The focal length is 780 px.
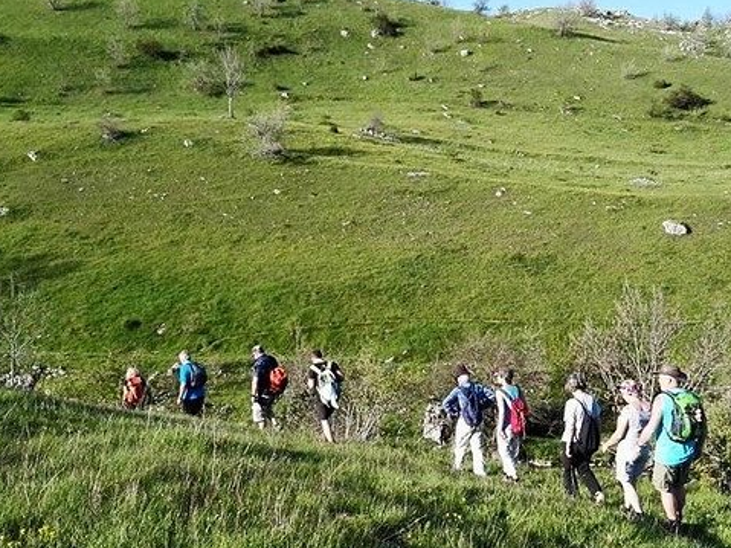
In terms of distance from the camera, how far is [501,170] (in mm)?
67172

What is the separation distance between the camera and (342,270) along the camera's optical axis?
4838cm

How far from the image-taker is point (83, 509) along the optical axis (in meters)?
5.96

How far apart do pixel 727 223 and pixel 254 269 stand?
3274 centimetres

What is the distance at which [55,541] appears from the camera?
5.38 metres

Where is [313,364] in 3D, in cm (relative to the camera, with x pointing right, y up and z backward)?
(-135, -237, -2057)

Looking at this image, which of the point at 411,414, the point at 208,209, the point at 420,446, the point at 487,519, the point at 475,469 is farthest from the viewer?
the point at 208,209

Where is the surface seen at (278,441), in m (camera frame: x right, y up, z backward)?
(-1.37, -2.67, -12.46)

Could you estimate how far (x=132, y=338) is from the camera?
138ft

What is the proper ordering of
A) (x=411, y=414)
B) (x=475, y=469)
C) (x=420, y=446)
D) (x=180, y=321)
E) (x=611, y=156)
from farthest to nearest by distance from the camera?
1. (x=611, y=156)
2. (x=180, y=321)
3. (x=411, y=414)
4. (x=420, y=446)
5. (x=475, y=469)

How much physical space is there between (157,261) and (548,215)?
27.2 metres

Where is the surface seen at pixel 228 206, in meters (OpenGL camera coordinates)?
(-9.93, 4.88, -57.14)

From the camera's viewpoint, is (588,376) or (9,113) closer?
(588,376)

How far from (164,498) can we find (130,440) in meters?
2.79

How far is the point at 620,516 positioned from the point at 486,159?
6411 centimetres

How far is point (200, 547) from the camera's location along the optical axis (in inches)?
216

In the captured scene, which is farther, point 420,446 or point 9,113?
point 9,113

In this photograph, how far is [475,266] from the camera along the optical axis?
48868 mm

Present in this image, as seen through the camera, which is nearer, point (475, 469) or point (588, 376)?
point (475, 469)

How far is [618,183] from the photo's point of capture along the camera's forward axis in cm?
6485

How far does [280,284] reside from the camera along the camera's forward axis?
154 ft

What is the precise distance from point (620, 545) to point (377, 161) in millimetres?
59424

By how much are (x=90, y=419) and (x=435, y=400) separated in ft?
87.5
